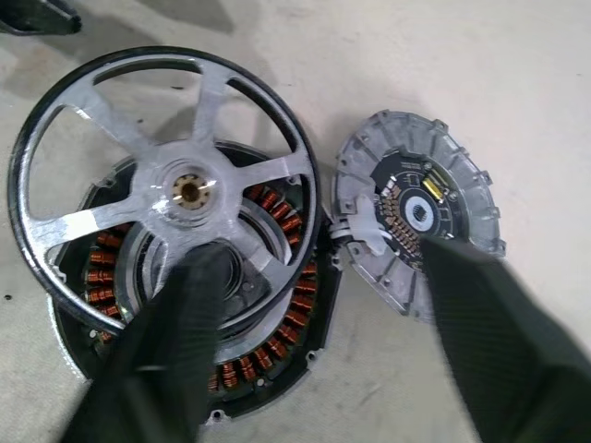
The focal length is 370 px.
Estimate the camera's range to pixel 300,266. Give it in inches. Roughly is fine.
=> 5in
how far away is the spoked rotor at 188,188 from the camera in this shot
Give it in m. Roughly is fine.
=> 0.10m
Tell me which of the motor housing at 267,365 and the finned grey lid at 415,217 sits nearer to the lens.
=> The motor housing
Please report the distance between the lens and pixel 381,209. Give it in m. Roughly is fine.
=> 0.15m
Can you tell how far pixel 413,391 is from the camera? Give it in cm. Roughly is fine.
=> 15cm
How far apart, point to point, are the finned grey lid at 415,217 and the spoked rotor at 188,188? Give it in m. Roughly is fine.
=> 0.10m
